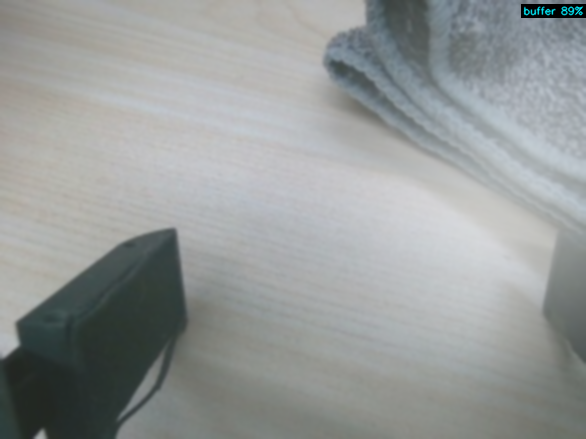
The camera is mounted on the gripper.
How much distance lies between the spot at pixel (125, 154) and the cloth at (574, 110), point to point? My estimate is 12.4 centimeters.
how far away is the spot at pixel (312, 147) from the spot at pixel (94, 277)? roughly 7.6 centimeters
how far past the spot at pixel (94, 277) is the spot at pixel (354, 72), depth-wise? The spot at pixel (354, 72) sits 4.7 centimeters further back.
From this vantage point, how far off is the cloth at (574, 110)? 8.7 centimeters, roughly.
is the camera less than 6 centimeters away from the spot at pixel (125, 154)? No
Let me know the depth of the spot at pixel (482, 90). Close to 10.4 centimeters.
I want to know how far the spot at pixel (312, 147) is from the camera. Somewhere near 12.4 centimeters.
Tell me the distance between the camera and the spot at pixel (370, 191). The depth is 11.6 centimeters.
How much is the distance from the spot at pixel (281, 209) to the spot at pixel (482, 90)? Somewhere around 6.4 centimeters.
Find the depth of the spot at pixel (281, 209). It's 11.5 centimeters away.
